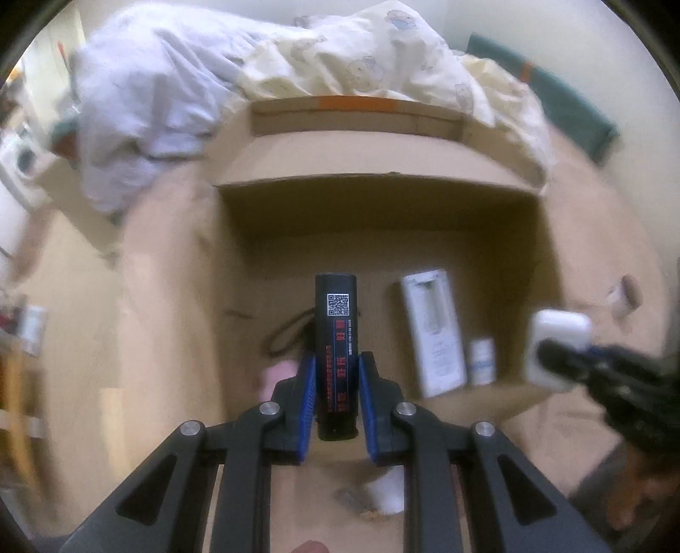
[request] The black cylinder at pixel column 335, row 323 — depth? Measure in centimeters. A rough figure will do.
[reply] approx. 12 cm
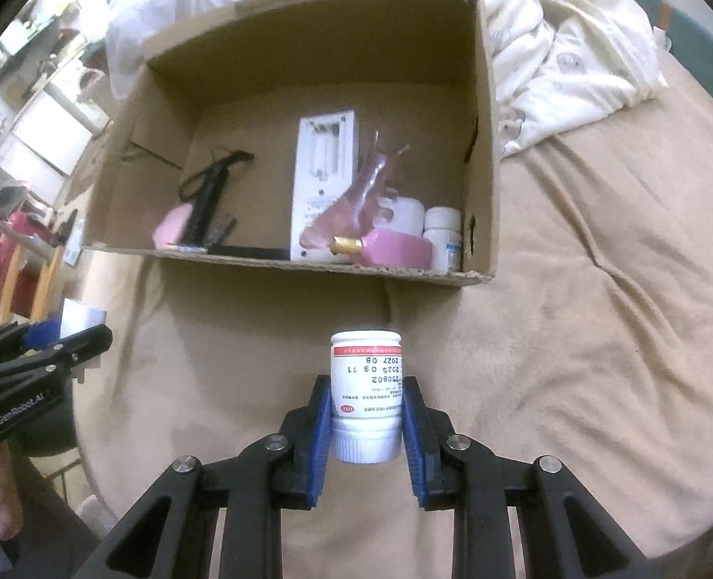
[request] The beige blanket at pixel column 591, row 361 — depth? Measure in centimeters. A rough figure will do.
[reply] approx. 15 cm
